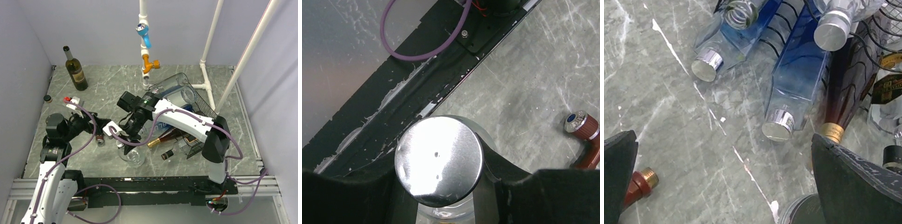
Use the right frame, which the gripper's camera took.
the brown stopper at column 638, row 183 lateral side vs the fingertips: Left
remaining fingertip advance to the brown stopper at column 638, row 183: 4.8 cm
